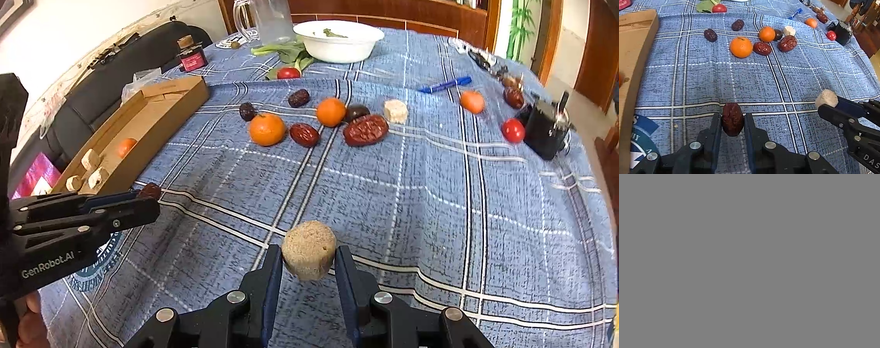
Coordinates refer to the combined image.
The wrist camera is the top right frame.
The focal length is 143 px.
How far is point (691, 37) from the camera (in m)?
0.242
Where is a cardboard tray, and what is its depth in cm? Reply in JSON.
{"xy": [640, 53], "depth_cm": 16.8}
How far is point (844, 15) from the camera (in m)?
2.894
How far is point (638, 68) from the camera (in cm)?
16.5
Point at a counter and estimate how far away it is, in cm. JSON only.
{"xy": [780, 86], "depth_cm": 21.1}
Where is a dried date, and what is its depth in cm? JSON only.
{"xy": [732, 119], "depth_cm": 11.4}
